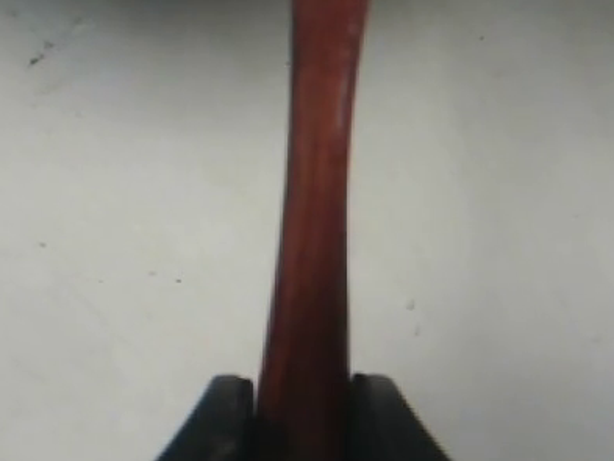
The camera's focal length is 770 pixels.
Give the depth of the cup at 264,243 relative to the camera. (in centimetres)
Not in this picture.

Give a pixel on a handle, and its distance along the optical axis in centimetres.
314,274, 10 centimeters

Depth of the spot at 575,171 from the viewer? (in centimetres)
22

